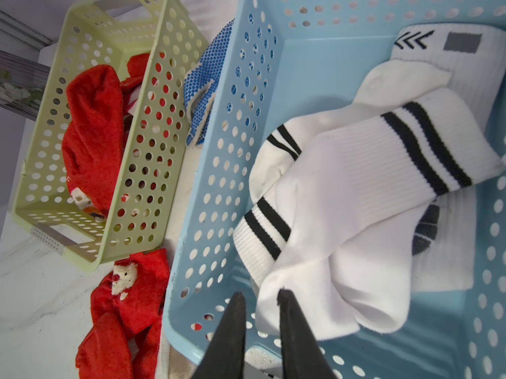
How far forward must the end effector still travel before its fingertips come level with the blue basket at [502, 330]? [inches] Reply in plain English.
To be level with the blue basket at [502, 330], the gripper must still advance 0.5 inches.
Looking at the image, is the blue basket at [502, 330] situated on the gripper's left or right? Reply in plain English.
To bring the tool in line with the blue basket at [502, 330], nudge it right.
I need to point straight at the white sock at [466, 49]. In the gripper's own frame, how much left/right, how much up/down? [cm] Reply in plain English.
To line the gripper up with the white sock at [466, 49] in its own frame, it should move 15.9 centimeters right and 9.4 centimeters up.
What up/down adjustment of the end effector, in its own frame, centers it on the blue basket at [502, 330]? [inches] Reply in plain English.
In gripper coordinates, the vertical correction needed to align with the blue basket at [502, 330] is 1.6 inches down.
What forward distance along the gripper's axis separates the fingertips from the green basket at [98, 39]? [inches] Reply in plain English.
Along the tool axis, the green basket at [98, 39] sits beyond the tool tip by 13.4 inches.
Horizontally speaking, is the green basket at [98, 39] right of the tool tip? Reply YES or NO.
NO
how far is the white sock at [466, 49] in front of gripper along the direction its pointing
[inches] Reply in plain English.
In the pointing direction, the distance still to close between the jaws and the white sock at [466, 49] is 5.3 inches.
